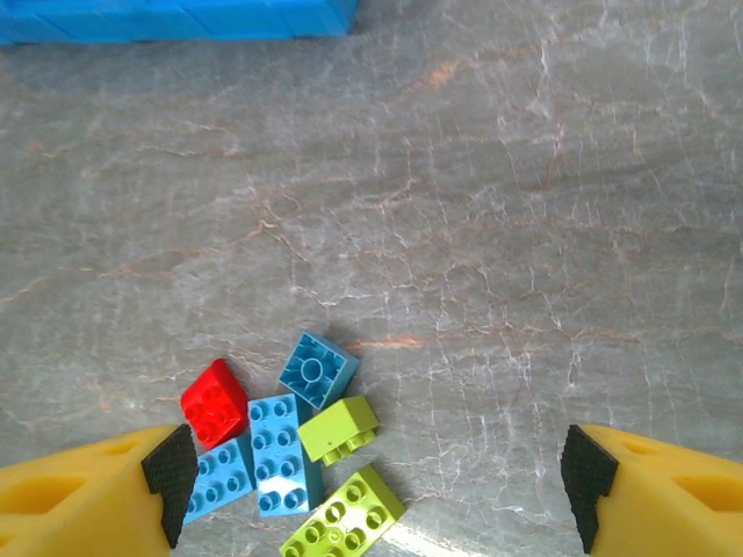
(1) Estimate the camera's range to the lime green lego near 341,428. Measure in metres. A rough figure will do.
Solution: about 0.23 m
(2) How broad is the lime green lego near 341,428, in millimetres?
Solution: about 25 mm
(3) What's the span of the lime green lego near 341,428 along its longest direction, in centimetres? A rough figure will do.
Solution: about 4 cm
